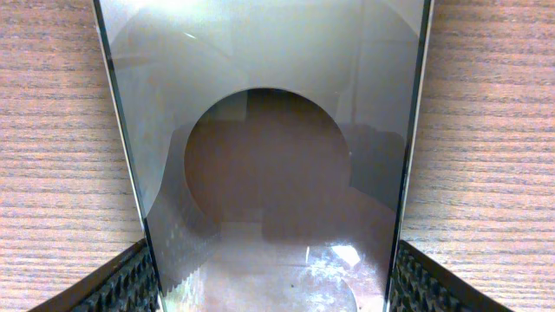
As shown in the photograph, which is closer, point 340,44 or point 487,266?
point 340,44

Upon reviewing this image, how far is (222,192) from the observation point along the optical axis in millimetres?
82

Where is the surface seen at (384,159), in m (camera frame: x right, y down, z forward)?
(0.029, 0.001, 0.079)

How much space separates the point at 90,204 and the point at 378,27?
101 millimetres

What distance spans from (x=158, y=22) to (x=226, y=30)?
0.016 metres

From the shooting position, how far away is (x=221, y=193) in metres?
0.082

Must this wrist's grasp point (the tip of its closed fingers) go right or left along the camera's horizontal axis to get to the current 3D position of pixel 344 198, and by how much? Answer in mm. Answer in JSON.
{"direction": "right", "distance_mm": 20}

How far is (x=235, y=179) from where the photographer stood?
81 mm

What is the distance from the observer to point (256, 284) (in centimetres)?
9.3

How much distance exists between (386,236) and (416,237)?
1.7 centimetres

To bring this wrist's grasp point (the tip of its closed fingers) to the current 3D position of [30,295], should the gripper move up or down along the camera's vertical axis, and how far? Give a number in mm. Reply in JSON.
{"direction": "down", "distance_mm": 19}

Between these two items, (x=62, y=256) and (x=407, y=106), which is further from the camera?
(x=62, y=256)

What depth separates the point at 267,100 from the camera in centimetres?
7.4

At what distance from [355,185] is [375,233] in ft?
0.058

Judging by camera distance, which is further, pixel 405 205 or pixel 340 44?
pixel 405 205

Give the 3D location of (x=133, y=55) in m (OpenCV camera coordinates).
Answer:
(-0.036, -0.025, 0.069)

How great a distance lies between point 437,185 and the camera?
0.089 m

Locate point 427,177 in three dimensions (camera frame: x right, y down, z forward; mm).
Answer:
(47, 7, 88)

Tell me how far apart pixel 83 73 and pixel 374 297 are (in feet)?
0.371

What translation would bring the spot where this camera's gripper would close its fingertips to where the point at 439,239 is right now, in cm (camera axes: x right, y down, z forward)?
(5.6, -0.5, 0.1)

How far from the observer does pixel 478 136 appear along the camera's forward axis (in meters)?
0.084

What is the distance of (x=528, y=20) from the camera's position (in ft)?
0.240

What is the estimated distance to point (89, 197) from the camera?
0.091 m

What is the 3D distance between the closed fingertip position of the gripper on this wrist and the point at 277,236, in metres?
0.012

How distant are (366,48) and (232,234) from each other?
0.211ft
